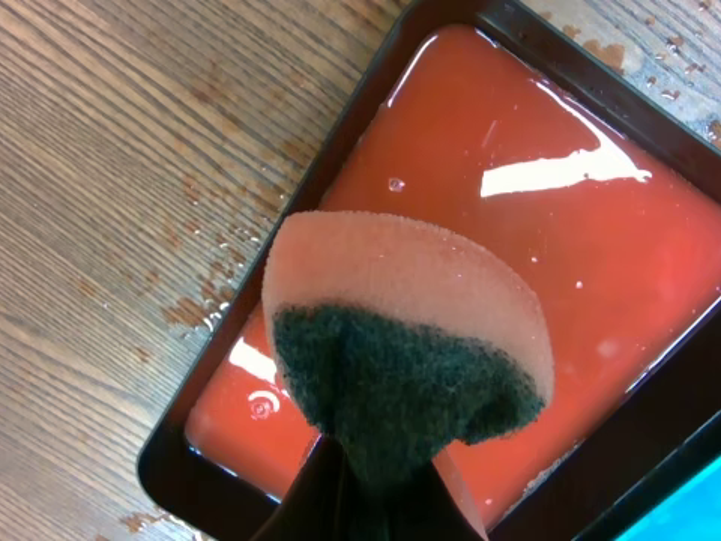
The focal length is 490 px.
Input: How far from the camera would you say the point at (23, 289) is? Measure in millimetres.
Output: Looks like 262 mm.
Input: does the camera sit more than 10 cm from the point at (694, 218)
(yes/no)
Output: yes
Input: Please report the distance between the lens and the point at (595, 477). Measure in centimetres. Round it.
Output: Maybe 22 cm.
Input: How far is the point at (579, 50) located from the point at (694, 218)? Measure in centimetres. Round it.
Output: Best guess: 10 cm.
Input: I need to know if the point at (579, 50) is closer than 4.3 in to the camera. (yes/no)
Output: no
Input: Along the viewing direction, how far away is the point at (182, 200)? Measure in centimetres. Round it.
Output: It's roughly 23 cm from the lens.
